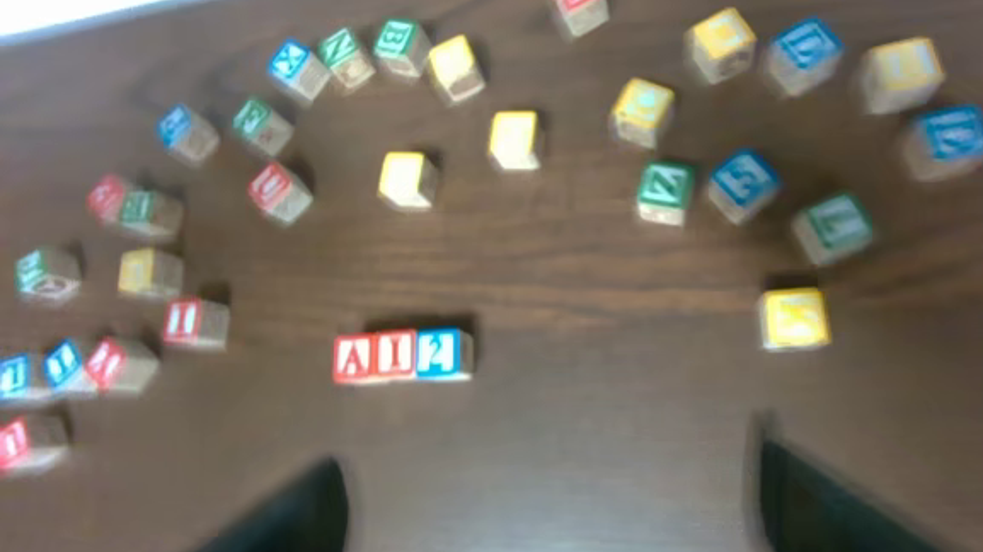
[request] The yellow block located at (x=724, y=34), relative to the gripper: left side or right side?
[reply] right
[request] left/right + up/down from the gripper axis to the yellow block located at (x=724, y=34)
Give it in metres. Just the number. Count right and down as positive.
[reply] 0.122, -0.077
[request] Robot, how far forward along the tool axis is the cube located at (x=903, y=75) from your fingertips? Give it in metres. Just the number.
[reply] 0.293
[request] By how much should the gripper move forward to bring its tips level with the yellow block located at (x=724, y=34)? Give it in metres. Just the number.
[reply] 0.335
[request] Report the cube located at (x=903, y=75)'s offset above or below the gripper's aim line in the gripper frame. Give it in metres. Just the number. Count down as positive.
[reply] -0.054
